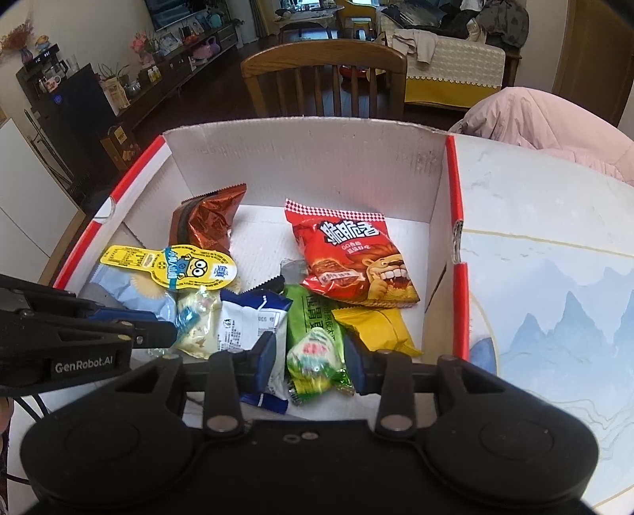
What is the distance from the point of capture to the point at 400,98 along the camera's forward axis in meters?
0.660

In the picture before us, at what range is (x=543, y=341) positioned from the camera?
0.201m

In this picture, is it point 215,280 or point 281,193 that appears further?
point 281,193

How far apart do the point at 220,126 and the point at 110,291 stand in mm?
176

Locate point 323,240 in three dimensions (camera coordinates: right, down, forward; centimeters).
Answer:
(0.9, -2.2, 22.0)

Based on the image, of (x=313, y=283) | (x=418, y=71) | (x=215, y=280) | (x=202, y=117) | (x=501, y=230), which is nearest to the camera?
(x=313, y=283)

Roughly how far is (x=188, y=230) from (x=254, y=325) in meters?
0.114

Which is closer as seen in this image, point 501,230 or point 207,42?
point 501,230

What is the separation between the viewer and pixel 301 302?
22.0 cm

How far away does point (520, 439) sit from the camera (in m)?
0.042

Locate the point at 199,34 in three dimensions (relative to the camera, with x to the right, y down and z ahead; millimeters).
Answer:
(-1403, -2961, 2620)

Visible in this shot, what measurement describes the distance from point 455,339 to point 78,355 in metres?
0.164

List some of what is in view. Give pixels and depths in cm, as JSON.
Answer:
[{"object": "shiny brown pack", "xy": [207, 226], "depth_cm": 25.9}, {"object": "white box", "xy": [301, 166], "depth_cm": 26.6}, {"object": "lion", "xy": [352, 261], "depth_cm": 21.8}]

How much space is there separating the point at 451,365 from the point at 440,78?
6.012ft

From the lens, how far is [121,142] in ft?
5.685

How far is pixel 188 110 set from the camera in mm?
2227

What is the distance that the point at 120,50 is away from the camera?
1760mm

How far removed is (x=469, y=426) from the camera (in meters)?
0.050
